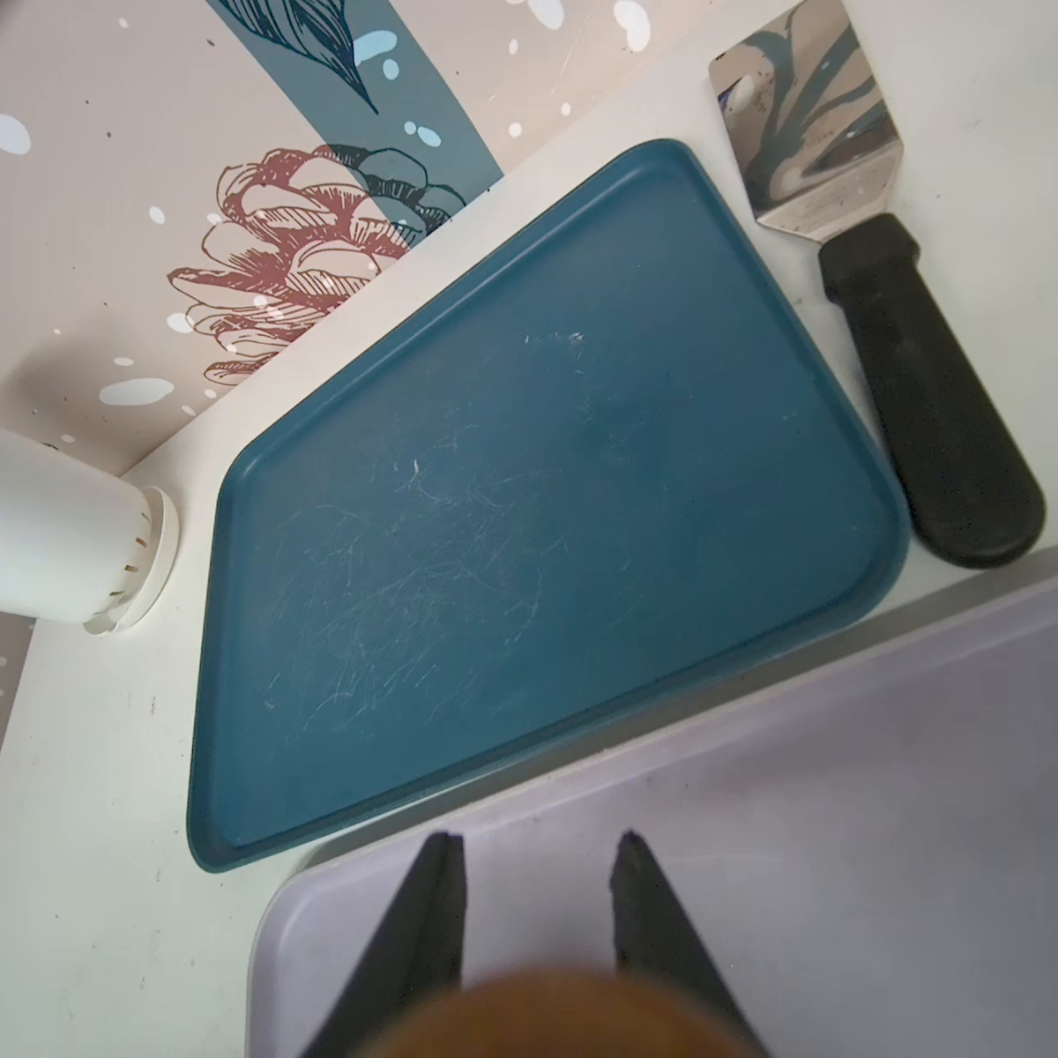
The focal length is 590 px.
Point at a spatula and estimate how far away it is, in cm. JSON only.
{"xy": [813, 137], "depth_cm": 27.7}
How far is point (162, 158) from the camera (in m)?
0.391
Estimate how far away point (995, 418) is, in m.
0.186
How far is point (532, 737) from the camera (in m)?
0.243
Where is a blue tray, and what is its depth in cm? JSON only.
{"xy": [577, 501], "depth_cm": 27.3}
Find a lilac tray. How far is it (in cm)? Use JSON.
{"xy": [1018, 839], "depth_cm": 15.9}
